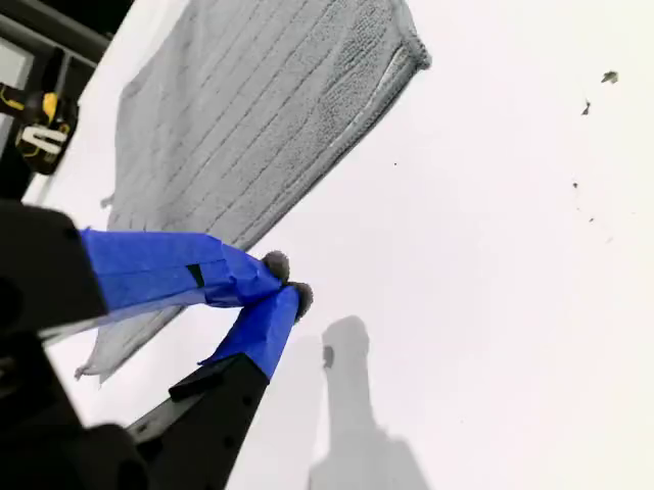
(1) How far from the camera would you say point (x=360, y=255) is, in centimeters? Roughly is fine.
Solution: 18 cm
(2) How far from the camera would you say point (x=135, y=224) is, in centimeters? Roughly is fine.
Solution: 38 cm
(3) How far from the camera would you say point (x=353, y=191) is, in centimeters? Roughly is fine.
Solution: 20 cm
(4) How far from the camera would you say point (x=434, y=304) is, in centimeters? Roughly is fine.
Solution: 15 cm
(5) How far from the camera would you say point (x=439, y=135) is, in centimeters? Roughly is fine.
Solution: 17 cm
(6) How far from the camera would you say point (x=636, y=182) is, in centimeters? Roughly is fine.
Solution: 12 cm
